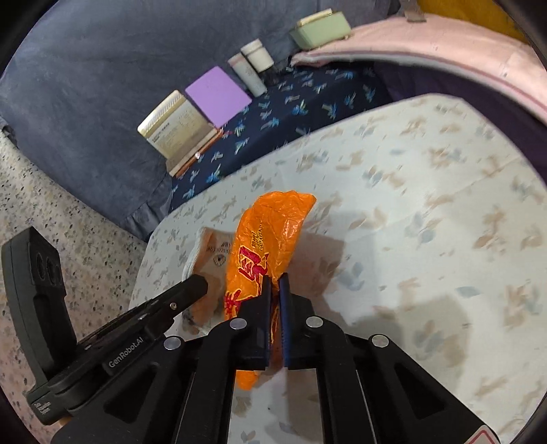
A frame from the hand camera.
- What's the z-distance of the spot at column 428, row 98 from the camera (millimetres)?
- 205mm
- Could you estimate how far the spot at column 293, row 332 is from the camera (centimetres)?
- 7.6cm
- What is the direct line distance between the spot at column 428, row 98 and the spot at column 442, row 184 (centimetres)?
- 18.2cm
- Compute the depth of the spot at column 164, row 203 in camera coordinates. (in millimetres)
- 781mm
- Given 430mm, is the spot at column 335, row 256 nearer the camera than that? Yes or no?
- yes
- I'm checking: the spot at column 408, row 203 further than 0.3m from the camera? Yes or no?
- no
